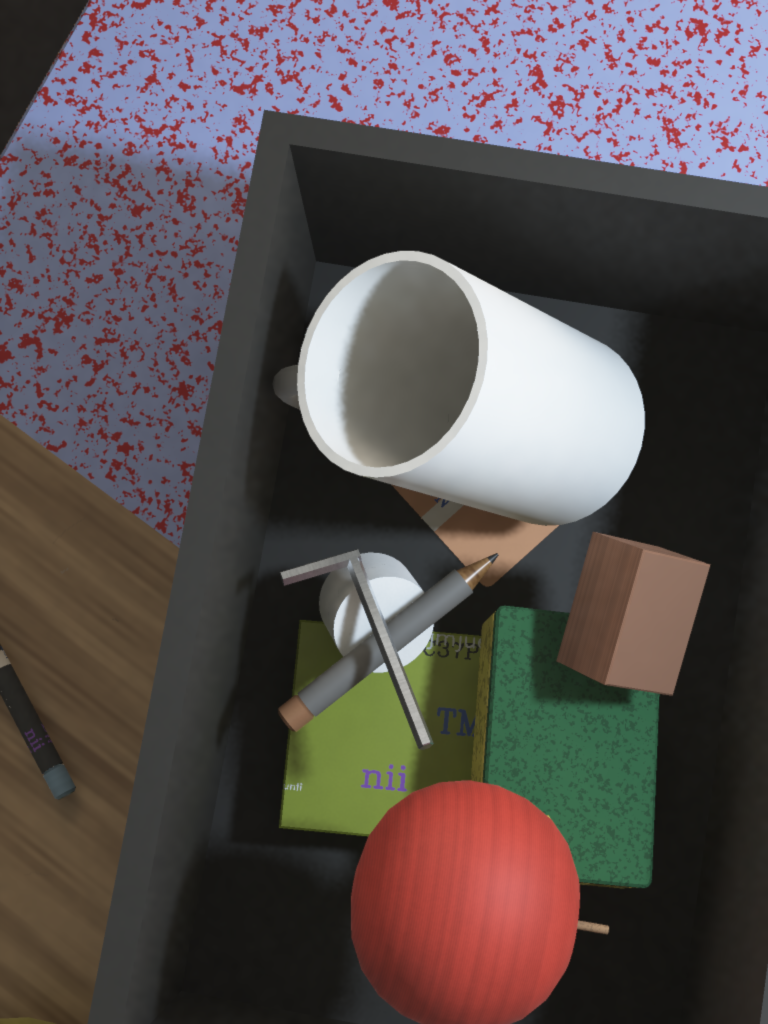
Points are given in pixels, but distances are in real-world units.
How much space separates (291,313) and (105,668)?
15.2cm

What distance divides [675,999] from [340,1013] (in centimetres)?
12.1

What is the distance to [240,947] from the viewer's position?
547 mm

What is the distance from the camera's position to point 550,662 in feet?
1.640

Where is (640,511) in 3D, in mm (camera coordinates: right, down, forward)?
(97, 0, 567)

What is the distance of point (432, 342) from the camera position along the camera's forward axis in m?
0.515

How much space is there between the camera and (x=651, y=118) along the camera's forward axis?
0.593 meters

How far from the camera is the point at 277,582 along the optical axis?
566mm

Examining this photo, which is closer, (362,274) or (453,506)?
(362,274)

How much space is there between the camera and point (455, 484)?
0.462 m

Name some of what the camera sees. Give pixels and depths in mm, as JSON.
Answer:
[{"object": "hex key", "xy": [377, 630], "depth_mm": 486}, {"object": "mug", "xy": [419, 375], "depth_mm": 520}]

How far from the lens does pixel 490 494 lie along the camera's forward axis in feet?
1.572

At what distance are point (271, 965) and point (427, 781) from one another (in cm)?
9.2

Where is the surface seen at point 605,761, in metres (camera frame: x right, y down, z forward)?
(0.073, 0.083, 0.494)

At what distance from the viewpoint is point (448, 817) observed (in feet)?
1.369

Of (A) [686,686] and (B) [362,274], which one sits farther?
(A) [686,686]

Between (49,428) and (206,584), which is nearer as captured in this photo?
(206,584)

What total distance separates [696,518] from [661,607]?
0.105m
